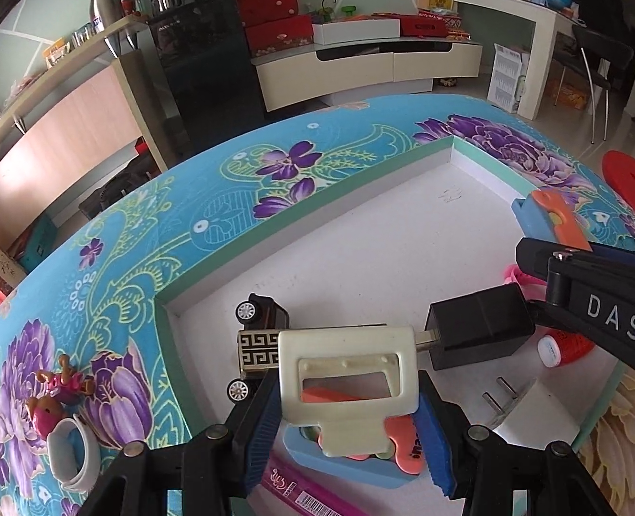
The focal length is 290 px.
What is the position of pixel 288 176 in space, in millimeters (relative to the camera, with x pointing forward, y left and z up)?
(277, 29, 79)

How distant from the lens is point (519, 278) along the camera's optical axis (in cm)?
16.2

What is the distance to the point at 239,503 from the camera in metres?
0.102

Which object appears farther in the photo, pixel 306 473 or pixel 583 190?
pixel 583 190

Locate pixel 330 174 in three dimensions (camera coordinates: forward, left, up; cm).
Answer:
(27.1, -1.1, 8.0)

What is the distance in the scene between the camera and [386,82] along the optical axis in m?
1.288

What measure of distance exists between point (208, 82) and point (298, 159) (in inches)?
37.96

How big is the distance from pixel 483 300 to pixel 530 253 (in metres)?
0.034

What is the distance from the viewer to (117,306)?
0.720ft

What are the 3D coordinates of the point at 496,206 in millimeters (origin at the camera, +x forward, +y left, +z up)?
(218, -153, 50)

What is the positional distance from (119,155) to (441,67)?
1755mm

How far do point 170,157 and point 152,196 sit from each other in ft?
2.617

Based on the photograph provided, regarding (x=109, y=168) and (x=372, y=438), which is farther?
(x=109, y=168)

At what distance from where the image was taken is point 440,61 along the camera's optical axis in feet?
4.059

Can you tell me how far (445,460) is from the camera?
0.196 ft

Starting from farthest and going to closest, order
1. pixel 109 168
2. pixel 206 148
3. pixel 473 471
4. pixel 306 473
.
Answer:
pixel 109 168 > pixel 206 148 > pixel 306 473 > pixel 473 471

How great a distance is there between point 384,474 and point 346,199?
0.189 meters

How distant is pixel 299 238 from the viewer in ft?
0.738

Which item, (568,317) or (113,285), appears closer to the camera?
(568,317)

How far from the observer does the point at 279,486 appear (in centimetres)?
11.4

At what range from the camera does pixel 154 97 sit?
39.35 inches

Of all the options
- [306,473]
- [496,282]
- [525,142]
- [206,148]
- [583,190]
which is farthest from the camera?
[206,148]

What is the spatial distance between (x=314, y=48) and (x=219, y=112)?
1.626ft
